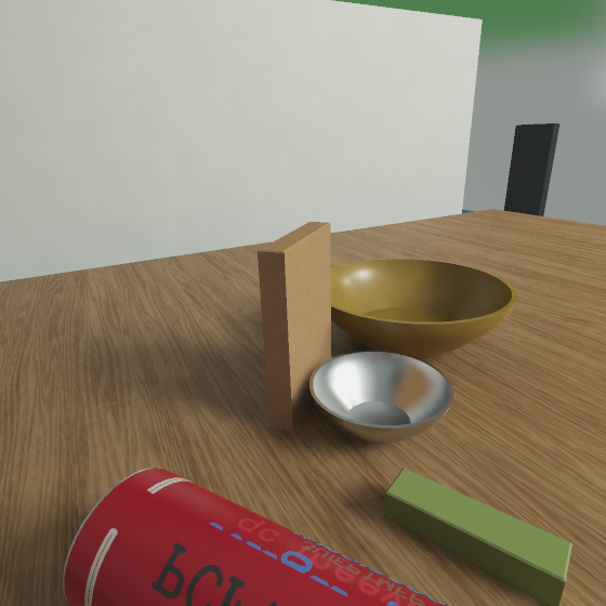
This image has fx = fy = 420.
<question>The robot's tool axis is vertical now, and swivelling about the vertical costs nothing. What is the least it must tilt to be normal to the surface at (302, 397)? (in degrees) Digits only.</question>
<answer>90</answer>
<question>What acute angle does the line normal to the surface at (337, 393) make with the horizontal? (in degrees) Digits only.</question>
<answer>43</answer>
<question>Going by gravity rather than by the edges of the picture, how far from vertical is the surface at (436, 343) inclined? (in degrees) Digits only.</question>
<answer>38</answer>
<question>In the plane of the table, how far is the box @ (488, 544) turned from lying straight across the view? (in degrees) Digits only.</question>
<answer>37</answer>
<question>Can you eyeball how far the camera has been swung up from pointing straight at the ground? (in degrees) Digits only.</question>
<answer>69</answer>
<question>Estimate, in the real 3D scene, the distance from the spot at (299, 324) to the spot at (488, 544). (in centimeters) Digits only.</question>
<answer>14</answer>
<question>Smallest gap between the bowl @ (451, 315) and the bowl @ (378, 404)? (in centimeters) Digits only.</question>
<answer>1</answer>
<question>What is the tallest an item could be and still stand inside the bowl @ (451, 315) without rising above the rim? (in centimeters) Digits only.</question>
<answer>4</answer>
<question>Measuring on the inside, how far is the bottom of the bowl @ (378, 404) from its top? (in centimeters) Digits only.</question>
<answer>3</answer>
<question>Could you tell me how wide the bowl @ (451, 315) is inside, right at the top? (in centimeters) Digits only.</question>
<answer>16</answer>
